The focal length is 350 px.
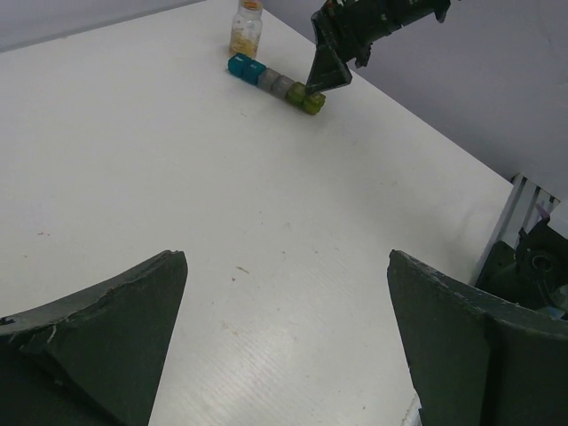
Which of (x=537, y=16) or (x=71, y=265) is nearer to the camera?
(x=71, y=265)

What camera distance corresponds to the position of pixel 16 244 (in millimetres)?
352

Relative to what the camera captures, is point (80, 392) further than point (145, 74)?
No

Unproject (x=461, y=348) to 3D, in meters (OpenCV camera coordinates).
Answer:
(0.044, 0.032, 0.085)

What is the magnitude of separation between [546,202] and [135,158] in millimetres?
704

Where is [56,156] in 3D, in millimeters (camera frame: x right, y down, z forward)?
(-278, -73, 419)

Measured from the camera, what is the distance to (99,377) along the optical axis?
8.4 centimetres

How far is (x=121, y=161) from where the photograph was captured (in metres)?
0.44

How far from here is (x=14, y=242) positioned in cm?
35.2

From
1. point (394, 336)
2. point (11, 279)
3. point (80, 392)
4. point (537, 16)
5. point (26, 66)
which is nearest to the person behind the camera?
point (80, 392)

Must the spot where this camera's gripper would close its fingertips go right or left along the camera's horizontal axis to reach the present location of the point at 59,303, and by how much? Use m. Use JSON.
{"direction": "left", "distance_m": 0.056}

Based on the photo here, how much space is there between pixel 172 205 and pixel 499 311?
15.45 inches

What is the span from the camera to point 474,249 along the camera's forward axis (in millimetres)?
518

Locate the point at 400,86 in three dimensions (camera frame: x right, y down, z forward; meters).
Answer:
(0.237, -0.265, 0.706)

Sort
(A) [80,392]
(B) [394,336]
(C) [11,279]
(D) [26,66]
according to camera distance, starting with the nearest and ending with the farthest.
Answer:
(A) [80,392], (C) [11,279], (B) [394,336], (D) [26,66]

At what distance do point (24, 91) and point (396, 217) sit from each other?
1.778 ft

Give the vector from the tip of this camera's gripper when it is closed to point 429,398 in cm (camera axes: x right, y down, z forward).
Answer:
(4.4, 3.7, -4.5)

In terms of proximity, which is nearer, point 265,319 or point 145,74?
point 265,319

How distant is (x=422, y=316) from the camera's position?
0.11 meters

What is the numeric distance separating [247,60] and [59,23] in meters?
0.30

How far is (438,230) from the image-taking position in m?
0.52

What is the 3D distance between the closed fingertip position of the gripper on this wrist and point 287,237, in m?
0.29

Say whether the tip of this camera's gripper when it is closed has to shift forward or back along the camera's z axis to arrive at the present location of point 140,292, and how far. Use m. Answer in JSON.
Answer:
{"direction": "back", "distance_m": 0.043}

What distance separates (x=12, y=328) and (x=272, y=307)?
335 mm

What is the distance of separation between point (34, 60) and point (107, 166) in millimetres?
223

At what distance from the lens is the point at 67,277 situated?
348 mm

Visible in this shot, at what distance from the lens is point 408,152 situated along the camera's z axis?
1.982 feet
